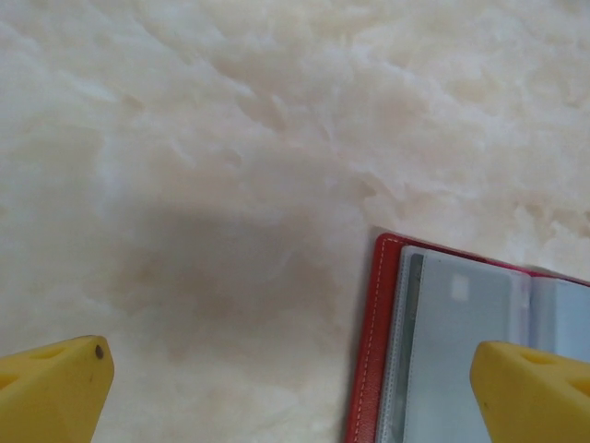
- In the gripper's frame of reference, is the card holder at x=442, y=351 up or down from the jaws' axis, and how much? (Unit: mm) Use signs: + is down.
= 53
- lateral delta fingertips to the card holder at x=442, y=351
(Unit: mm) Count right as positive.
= 70
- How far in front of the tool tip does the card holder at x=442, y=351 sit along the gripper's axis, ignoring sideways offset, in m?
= 0.055
